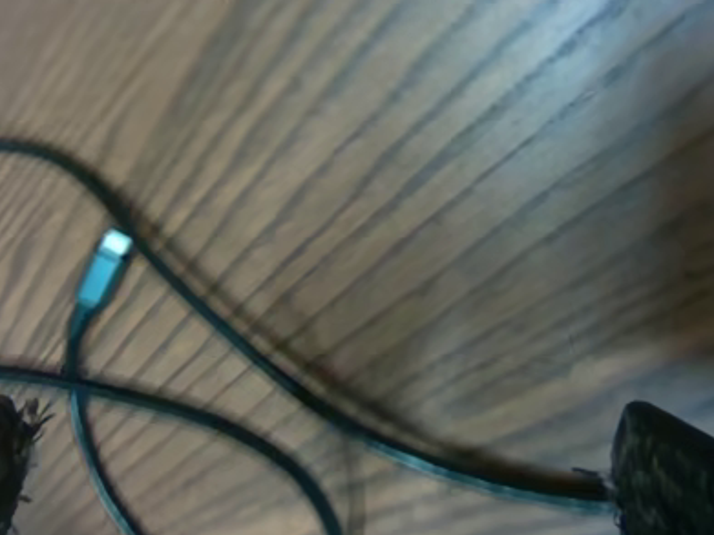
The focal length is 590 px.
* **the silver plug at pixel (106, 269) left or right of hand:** Left.
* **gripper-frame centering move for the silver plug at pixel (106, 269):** Left by 7.0 centimetres, down by 2.1 centimetres.
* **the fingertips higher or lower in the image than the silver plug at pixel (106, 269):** Lower.
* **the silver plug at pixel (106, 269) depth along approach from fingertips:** 8.8 centimetres.
